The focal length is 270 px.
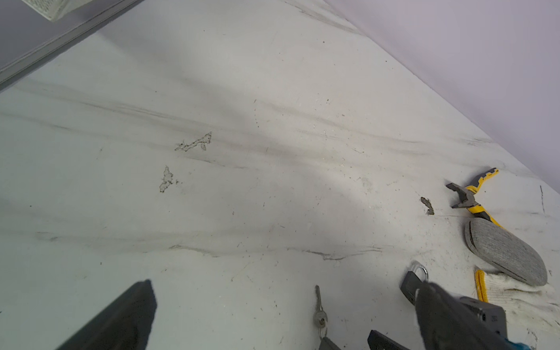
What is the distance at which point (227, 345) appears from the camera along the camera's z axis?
0.903 ft

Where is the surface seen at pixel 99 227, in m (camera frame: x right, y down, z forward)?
(-0.171, 0.045, 0.266)

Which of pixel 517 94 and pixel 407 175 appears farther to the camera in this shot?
pixel 517 94

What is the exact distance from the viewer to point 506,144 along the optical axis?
0.607m

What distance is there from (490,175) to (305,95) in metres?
0.404

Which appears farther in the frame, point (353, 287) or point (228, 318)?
point (353, 287)

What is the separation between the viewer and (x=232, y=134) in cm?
34.9

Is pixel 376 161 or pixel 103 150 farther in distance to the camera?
pixel 376 161

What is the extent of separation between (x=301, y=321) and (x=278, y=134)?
0.709ft

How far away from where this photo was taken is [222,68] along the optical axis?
0.376 metres

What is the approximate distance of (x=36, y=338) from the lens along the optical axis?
22.9 cm

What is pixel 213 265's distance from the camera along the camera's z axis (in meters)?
0.292

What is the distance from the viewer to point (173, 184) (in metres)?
0.303

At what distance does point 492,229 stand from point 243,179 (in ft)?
1.337

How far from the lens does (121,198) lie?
279 mm

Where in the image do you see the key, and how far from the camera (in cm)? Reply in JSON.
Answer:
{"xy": [319, 310], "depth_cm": 31.8}

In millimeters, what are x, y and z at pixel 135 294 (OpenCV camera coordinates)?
(-46, 35, 91)

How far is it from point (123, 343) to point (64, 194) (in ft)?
0.785
